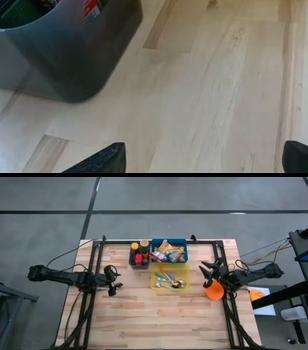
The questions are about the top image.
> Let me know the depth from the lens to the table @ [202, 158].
approximately 172 millimeters
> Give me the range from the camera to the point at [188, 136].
approximately 184 millimeters
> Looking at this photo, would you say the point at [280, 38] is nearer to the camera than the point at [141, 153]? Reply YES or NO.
NO
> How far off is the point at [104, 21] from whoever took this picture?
approximately 215 millimeters
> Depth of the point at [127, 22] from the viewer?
approximately 246 millimeters
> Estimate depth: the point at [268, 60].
approximately 209 millimeters
